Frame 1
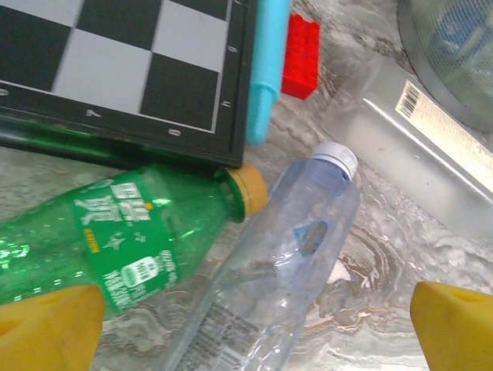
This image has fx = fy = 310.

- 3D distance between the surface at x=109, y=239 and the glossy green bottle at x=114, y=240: 0.002 meters
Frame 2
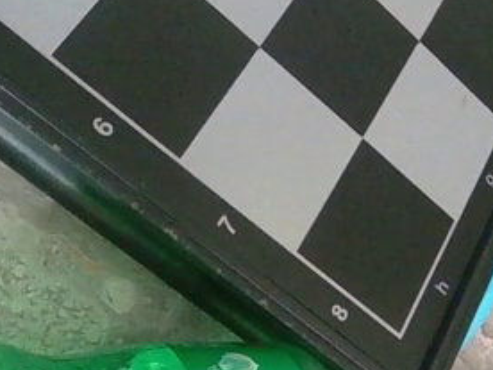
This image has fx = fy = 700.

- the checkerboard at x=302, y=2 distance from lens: 0.198 meters
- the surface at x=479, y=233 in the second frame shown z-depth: 0.215 meters
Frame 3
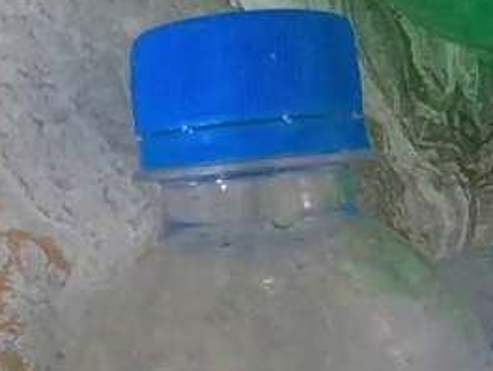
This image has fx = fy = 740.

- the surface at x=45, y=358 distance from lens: 0.112 meters
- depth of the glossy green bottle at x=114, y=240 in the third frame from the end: 0.121 meters
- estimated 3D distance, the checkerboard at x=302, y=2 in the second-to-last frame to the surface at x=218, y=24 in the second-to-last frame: 0.028 meters
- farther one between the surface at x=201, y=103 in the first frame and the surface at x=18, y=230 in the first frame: The surface at x=201, y=103 in the first frame
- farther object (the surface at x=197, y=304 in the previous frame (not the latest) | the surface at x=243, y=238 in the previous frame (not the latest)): The surface at x=197, y=304 in the previous frame (not the latest)
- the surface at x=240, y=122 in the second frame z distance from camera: 0.184 meters
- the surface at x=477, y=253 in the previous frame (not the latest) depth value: 0.212 meters
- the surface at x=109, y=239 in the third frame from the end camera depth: 0.121 meters
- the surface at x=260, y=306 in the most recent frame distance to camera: 0.082 meters
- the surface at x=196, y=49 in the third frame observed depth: 0.090 meters
